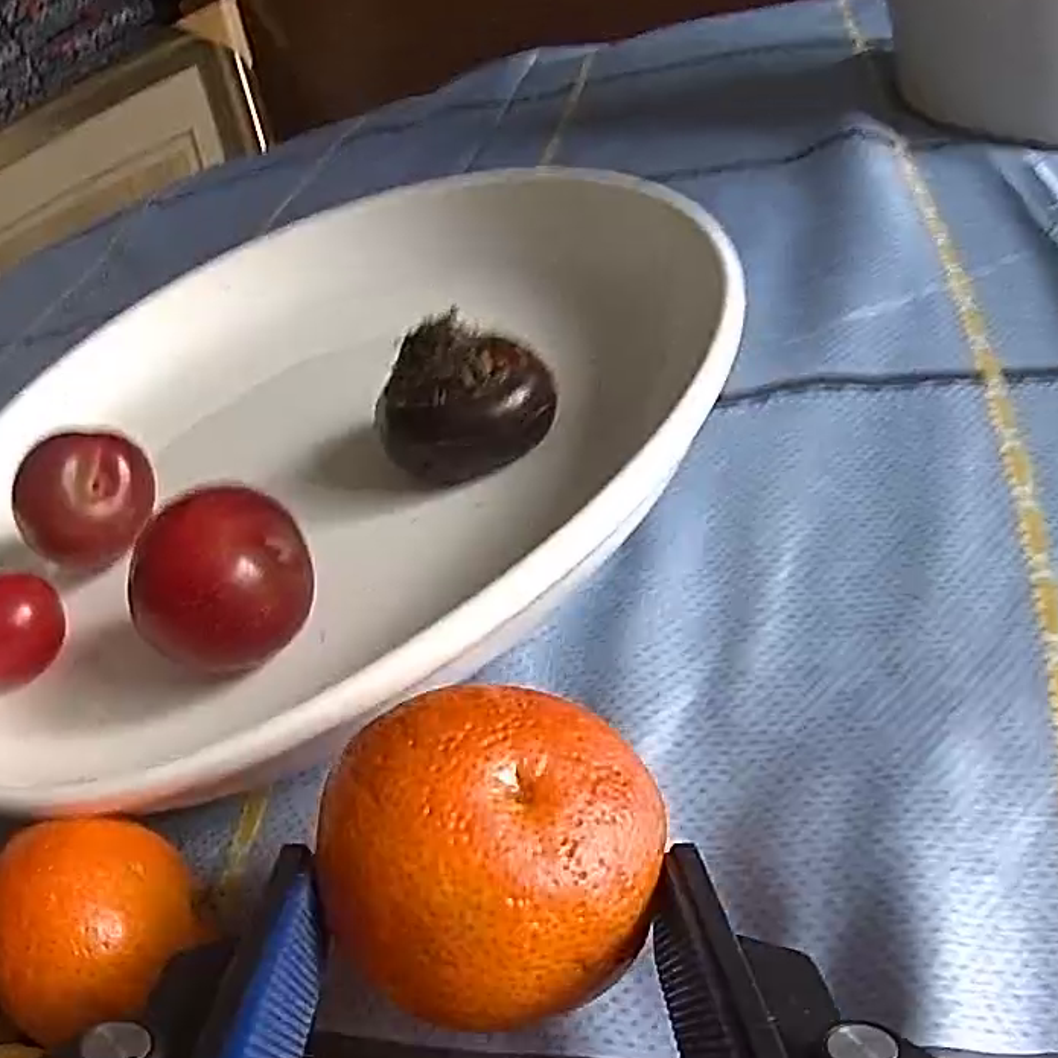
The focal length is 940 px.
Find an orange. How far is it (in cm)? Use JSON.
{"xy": [490, 828], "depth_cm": 10.7}
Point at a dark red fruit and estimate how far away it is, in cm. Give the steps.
Pixel: (221, 560)
Opposite edges: (154, 646), (288, 513)
Apparent span = sqrt((288 - 154)^2 + (646 - 513)^2) = 189 px
Physical span: about 3.9 cm
Distance = focal length * physical span / apparent span = 940 * 3.9 / 189 = 19.4 cm
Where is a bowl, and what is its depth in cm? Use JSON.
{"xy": [254, 367], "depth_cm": 31.0}
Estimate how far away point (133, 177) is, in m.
1.113
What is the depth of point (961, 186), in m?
0.269
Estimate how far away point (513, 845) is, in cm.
10.6
